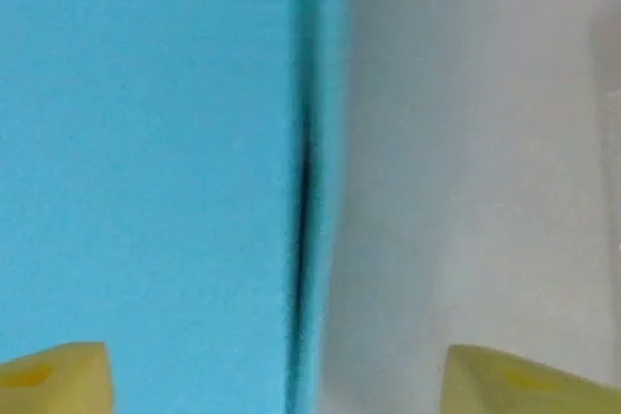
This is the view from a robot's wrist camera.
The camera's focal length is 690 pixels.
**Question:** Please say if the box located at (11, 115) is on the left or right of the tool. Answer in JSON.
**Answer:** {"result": "left"}

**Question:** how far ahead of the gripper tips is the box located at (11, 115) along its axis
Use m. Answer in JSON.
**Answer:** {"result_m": 0.056}

